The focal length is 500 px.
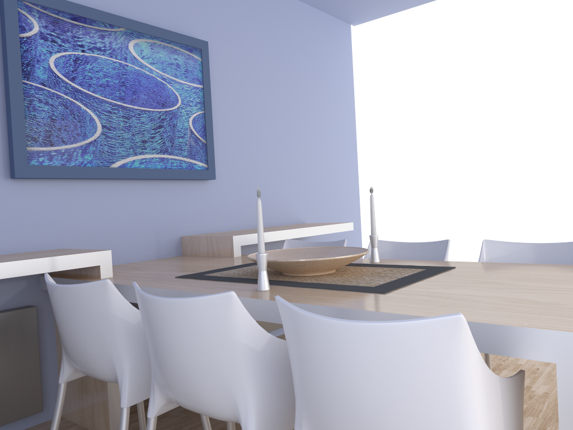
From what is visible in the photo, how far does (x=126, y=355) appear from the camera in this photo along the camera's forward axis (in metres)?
1.65

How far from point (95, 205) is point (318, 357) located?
6.59 feet

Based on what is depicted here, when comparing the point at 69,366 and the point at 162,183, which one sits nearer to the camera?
the point at 69,366

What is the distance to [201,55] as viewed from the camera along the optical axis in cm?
320

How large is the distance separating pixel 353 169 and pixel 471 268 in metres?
2.89

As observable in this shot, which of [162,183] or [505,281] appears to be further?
[162,183]

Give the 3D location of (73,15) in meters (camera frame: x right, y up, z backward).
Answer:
(-1.09, 1.02, -2.54)

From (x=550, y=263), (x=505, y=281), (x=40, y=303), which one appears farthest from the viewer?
(x=40, y=303)

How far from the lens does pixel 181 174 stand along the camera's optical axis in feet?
9.99

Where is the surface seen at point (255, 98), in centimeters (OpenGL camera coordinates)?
(-23, 86, -369)

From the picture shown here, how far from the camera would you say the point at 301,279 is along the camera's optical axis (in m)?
1.84

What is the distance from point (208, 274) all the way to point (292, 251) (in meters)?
0.39

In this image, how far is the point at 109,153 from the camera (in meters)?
2.67

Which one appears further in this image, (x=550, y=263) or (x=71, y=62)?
(x=71, y=62)

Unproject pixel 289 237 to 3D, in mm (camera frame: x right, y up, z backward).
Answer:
(16, -143, -3220)

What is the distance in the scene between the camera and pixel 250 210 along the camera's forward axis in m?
3.62

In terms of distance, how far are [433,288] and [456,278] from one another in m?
0.20

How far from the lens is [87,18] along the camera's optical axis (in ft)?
8.53

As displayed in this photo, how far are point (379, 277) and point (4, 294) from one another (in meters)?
1.74

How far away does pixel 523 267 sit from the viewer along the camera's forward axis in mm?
1865

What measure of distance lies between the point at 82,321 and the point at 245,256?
1292 millimetres

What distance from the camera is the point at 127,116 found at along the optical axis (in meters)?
2.77

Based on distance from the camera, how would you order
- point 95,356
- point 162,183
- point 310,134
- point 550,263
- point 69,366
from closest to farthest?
point 95,356 → point 69,366 → point 550,263 → point 162,183 → point 310,134
